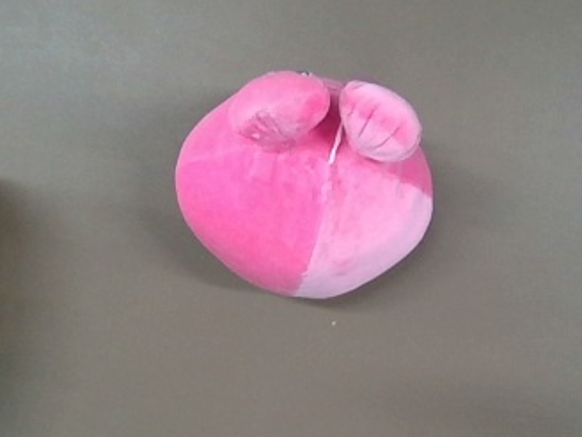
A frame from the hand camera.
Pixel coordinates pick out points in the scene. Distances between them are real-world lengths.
Query: Distance from the spot at [488, 341] to the spot at [300, 196]?
Result: 24.7 cm
Query: What's the camera's distance to the spot at [488, 341]?
Result: 58.5 cm
Query: distance camera the spot at [400, 155]
Result: 41.7 cm
Query: camera-to-spot at [169, 80] minus camera-to-spot at [300, 196]?
Result: 13.2 cm
Query: Depth to the spot at [125, 254], please.
Result: 58.6 cm
